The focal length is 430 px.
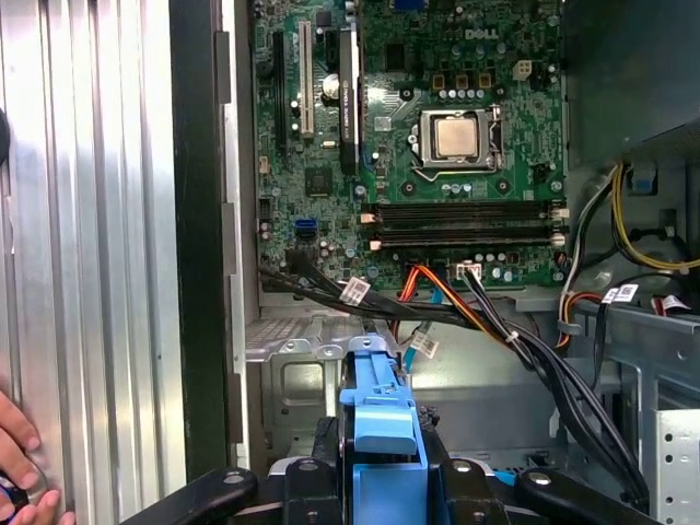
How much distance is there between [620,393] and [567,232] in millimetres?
144

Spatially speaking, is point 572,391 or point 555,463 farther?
point 555,463

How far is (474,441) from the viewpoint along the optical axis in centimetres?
36.5

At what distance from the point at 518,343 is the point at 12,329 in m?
0.401

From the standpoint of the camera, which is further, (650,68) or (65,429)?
(65,429)

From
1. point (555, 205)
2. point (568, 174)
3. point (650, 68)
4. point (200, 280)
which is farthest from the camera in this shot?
point (568, 174)

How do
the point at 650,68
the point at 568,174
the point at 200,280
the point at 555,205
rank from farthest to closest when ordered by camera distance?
the point at 568,174, the point at 555,205, the point at 650,68, the point at 200,280

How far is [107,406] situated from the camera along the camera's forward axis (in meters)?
0.360

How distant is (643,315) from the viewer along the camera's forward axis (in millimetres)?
250

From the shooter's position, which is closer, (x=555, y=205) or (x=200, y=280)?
(x=200, y=280)

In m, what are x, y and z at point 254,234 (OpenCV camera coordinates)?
(-0.074, -0.025, 0.333)

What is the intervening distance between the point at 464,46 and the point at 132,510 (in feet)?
1.548

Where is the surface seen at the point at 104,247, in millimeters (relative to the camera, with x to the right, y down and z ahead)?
(-204, -16, 357)

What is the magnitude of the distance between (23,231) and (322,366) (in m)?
0.272

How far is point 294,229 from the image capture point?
0.339m

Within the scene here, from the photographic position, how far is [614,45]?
289 mm

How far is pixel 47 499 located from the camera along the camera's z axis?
13.95 inches

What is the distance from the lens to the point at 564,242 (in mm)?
325

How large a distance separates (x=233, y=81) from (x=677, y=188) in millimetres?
364

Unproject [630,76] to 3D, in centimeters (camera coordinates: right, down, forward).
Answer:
(18.0, -12.3, 27.4)

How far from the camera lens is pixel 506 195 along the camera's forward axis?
344 mm

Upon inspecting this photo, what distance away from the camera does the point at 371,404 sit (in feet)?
0.433

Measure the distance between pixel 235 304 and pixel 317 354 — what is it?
0.045 m
